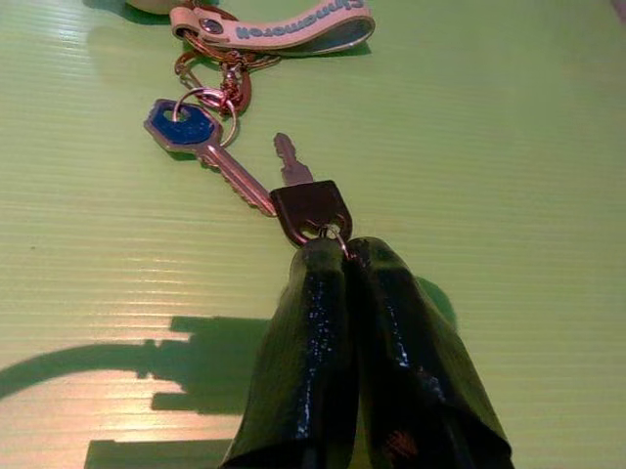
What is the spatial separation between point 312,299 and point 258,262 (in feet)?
0.13

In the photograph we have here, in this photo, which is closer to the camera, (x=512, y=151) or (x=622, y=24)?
(x=512, y=151)

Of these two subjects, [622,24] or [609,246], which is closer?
[609,246]

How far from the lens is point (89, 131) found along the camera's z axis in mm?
119

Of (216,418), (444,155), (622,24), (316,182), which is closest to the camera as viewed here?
(216,418)

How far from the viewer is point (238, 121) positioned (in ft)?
0.42

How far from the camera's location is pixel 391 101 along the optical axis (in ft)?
0.48

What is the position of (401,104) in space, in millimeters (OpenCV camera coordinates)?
(33, -48, 148)

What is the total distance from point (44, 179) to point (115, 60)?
0.164ft

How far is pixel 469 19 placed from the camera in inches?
7.19

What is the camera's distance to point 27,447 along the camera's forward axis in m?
0.08

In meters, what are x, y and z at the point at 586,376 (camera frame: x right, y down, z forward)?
(0.077, 0.041, 0.110)

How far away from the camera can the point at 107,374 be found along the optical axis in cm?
9.2

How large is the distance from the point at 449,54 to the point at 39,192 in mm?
159

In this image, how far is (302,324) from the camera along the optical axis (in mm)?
66

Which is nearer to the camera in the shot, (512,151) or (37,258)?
(37,258)

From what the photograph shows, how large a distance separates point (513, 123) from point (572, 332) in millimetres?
82

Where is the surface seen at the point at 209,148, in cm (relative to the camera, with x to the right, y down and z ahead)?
(-3.1, -2.5, 11.8)

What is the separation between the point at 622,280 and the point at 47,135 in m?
0.18

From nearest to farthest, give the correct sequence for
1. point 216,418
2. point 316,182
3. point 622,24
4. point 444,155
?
point 216,418 → point 316,182 → point 444,155 → point 622,24

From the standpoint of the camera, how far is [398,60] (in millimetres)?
159

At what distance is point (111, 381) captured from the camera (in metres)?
0.09

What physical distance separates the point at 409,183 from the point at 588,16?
0.16 m
